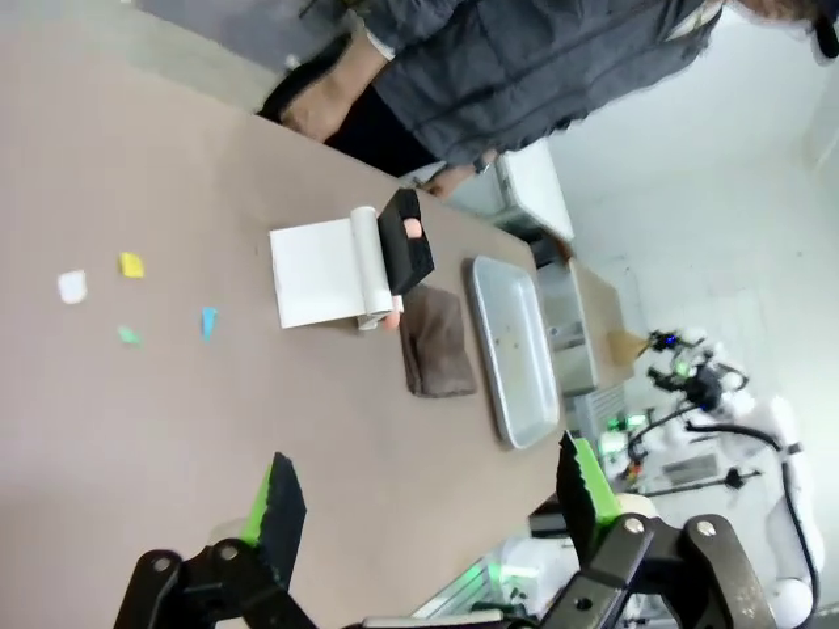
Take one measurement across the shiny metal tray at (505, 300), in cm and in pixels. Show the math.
Physical span ≈ 37.1 cm
Opposite edges: (497, 261), (534, 443)
Span in pixels = √((534 - 497)² + (443 - 261)²) = 186 px
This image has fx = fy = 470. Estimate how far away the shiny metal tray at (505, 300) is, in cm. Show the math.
Depth = focal length · physical span / span in pixels = 470 · 37.1 / 186 = 93.7 cm
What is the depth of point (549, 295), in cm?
431.3
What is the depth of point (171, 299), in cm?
35.3
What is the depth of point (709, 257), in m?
3.591
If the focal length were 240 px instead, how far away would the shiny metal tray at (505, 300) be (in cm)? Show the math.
Depth = focal length · physical span / span in pixels = 240 · 37.1 / 186 = 47.9 cm
